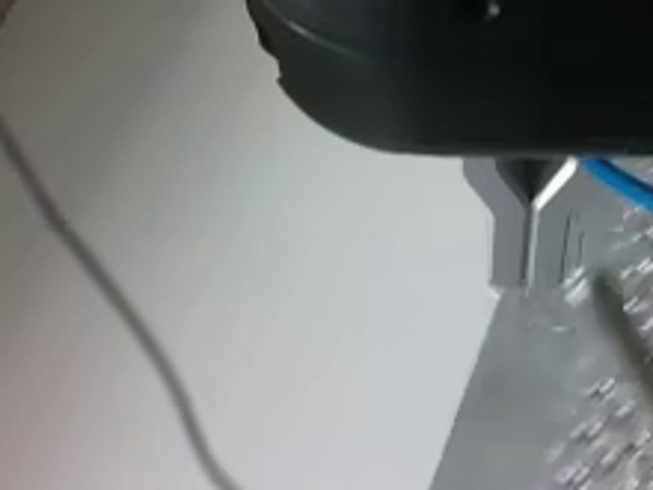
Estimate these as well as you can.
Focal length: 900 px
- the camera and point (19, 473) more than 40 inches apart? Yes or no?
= no
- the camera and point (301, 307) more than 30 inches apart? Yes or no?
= no
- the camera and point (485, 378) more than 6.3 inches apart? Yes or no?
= yes
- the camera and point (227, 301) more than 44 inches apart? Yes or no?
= no
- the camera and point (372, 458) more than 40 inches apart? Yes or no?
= no
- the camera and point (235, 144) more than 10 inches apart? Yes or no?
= yes
